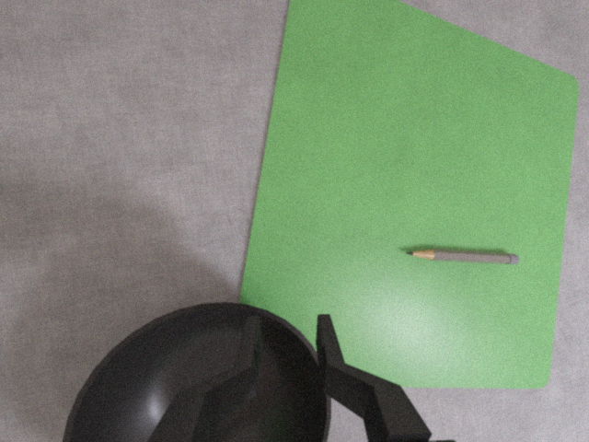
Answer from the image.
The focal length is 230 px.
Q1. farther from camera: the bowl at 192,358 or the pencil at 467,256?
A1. the pencil

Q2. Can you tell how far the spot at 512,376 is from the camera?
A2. about 23.8 centimeters

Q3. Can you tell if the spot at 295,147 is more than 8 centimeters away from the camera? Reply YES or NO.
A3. YES

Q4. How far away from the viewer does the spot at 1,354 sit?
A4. about 14.8 centimeters

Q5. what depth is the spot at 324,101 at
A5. about 19.6 centimeters

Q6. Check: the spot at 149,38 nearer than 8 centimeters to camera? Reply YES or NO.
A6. NO

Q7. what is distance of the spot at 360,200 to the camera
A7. about 20.2 centimeters

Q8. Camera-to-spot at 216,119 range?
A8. about 17.9 centimeters

